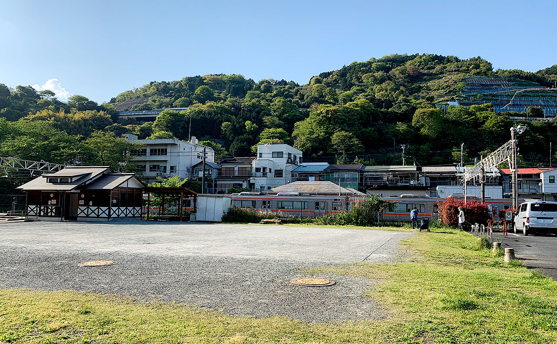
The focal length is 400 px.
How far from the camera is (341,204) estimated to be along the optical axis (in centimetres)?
2953

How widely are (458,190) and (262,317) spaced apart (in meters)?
34.6

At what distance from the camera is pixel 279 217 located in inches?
1125

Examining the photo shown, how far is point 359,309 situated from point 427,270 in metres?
3.45

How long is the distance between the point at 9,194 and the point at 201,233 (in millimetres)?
23889

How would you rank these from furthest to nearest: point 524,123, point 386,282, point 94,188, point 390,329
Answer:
point 524,123 > point 94,188 > point 386,282 > point 390,329

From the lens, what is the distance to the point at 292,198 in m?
31.3

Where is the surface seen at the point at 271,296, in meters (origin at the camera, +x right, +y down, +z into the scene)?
(-0.09, 1.80, 5.75)

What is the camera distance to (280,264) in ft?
28.3

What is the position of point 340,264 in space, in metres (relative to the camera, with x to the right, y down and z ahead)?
(1.37, 2.05, 8.76)

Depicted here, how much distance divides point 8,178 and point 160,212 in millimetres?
14922

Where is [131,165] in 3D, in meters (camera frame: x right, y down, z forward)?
(-18.87, -0.85, 51.16)

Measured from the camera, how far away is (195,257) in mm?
9602

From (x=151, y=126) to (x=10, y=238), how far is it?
6678 centimetres

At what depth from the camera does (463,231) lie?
20969 millimetres

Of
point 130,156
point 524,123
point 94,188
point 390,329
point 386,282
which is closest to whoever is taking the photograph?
point 390,329

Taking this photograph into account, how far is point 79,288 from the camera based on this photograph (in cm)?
607

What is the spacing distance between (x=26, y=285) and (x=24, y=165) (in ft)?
117

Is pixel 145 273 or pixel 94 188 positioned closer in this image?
pixel 145 273

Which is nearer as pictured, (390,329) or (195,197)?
(390,329)

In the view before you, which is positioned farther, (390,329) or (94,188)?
(94,188)

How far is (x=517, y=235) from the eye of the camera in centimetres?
1845

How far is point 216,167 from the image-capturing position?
196ft
